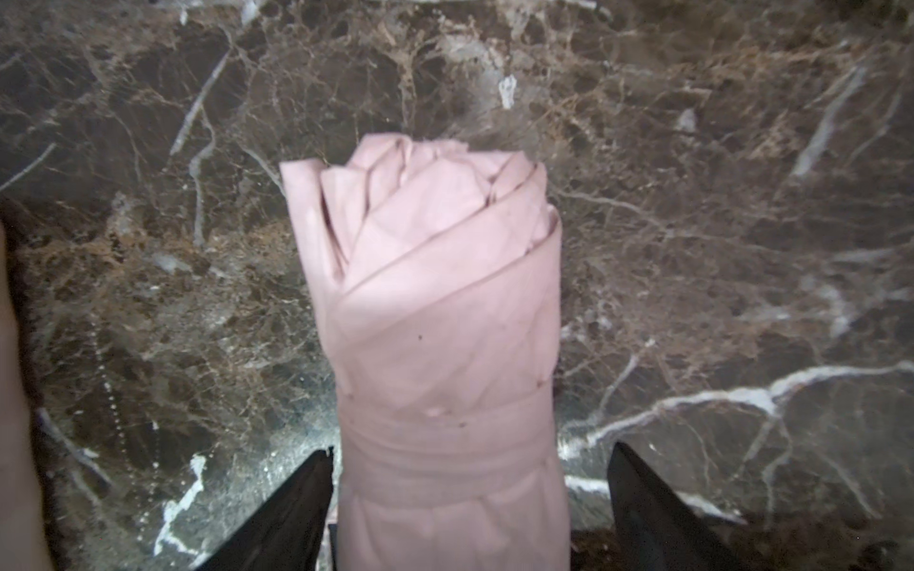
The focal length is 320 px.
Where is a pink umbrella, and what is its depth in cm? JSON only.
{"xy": [426, 227], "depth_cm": 6.7}
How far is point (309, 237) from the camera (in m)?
0.08
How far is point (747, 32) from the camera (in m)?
0.12
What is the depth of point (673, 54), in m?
0.12
